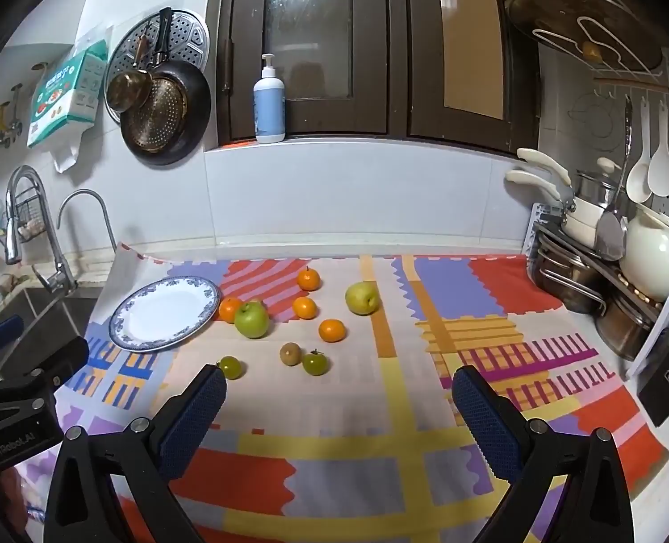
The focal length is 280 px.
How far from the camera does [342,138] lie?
496 mm

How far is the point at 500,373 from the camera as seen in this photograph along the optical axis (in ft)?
0.977

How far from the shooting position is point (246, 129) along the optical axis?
51.3 centimetres

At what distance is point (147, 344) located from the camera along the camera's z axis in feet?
1.081

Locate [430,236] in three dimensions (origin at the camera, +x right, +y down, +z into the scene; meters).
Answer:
(0.205, -0.077, 0.563)

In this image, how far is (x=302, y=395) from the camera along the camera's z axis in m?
0.286

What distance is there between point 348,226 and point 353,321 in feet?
0.731

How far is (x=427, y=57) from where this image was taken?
42.9cm

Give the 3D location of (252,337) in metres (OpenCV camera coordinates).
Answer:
(-0.114, 0.091, 0.362)

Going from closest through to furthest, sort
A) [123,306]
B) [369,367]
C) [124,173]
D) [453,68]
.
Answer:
[369,367], [123,306], [453,68], [124,173]

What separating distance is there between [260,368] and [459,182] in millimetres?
499

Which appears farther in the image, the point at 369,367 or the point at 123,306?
the point at 123,306

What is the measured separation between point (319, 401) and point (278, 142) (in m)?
0.454

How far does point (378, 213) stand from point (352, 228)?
2.42 inches

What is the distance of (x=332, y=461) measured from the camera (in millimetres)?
213

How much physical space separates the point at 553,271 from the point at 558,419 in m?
0.322

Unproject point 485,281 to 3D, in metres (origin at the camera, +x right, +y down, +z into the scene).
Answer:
(0.309, 0.017, 0.504)

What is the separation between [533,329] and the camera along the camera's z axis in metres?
0.367

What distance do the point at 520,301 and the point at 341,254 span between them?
37.3 cm

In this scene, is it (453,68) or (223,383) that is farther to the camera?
(453,68)

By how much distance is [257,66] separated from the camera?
17.48 inches

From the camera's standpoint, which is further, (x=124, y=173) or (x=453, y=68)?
(x=124, y=173)

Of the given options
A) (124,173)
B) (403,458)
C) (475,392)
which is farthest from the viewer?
(124,173)
